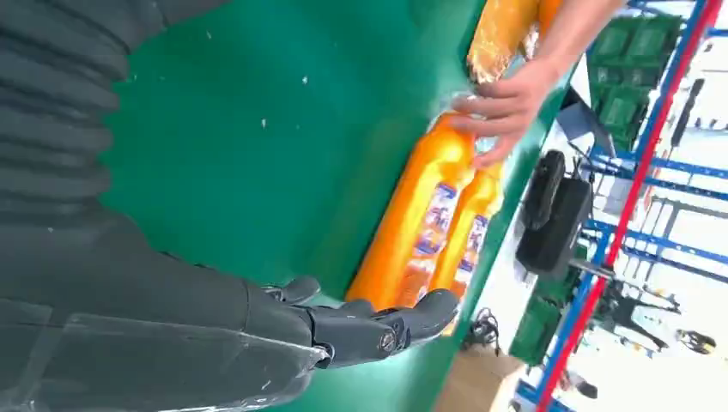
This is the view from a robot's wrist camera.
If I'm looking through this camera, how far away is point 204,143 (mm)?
~260 millimeters
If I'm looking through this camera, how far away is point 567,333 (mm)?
~2367 millimeters
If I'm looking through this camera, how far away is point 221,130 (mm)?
~267 millimeters
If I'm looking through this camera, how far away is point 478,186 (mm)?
~517 millimeters
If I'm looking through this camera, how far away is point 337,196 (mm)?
~381 millimeters
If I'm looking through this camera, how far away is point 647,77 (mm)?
~2560 millimeters
